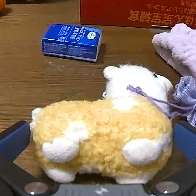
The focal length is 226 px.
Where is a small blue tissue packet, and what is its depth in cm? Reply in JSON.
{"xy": [72, 43], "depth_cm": 28.0}
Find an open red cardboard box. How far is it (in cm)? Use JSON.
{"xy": [148, 7], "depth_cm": 38.3}
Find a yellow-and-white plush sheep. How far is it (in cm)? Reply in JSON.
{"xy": [104, 131], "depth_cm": 12.8}
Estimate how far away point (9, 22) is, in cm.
37.6
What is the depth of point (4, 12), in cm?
41.5
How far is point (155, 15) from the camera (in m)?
0.393
